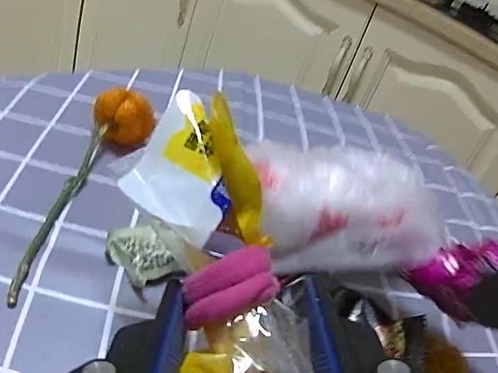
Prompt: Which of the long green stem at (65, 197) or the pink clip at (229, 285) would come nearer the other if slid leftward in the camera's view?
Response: the pink clip

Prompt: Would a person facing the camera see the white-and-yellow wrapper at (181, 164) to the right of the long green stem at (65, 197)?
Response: no

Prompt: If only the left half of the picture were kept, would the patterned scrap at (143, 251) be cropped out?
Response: no

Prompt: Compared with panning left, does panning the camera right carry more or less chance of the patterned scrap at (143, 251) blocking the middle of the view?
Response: less

